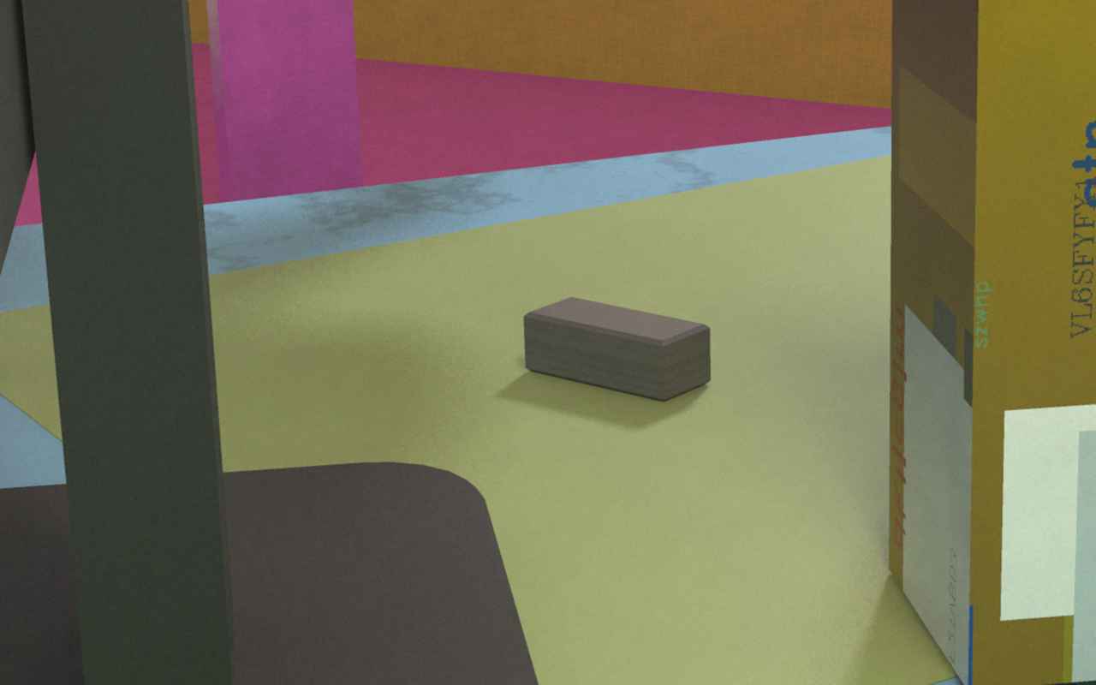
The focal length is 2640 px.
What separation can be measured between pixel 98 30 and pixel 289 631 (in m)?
0.133

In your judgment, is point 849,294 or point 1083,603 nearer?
point 1083,603

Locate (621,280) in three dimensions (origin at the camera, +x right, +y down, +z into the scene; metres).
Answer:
(0.021, -0.018, 0.762)

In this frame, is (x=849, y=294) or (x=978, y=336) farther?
(x=849, y=294)

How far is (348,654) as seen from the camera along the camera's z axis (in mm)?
489

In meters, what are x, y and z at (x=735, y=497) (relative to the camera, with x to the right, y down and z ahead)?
(0.042, 0.035, 0.589)

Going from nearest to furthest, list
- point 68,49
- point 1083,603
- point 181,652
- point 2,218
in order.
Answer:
1. point 2,218
2. point 68,49
3. point 181,652
4. point 1083,603

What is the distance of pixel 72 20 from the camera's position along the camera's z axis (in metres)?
0.419

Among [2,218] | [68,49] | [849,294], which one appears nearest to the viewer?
[2,218]

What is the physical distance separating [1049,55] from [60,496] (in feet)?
0.794

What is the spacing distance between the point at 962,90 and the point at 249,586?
171mm

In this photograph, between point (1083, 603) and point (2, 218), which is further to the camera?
point (1083, 603)

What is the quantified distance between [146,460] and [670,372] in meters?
0.233

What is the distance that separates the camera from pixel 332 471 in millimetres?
585

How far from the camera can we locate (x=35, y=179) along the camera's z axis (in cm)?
391.7

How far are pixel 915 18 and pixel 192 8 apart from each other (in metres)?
4.524

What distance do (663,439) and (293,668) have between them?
0.166 m

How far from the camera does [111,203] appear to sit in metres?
0.428

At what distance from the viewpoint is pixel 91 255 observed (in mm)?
430

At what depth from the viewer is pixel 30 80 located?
421 mm

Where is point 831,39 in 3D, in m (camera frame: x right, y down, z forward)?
(0.453, -0.483, 4.217)

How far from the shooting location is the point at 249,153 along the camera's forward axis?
3.543 m

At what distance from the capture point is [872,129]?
0.940m
